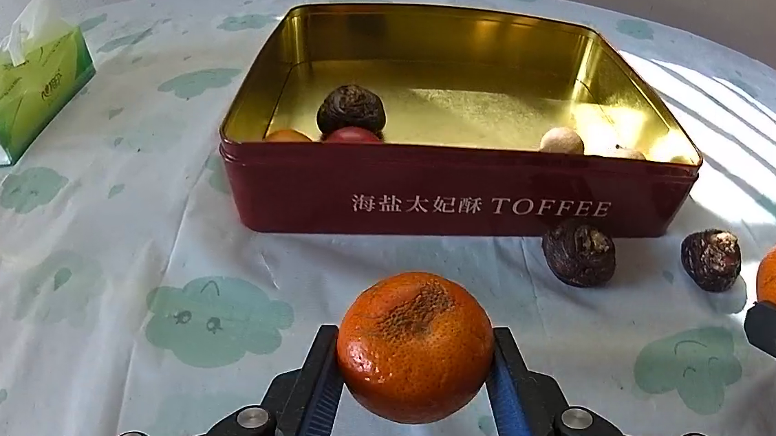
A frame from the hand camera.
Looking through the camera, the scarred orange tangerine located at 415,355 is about ten centimetres away.
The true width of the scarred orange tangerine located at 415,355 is four centimetres.
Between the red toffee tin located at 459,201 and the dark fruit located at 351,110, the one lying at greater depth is the dark fruit.
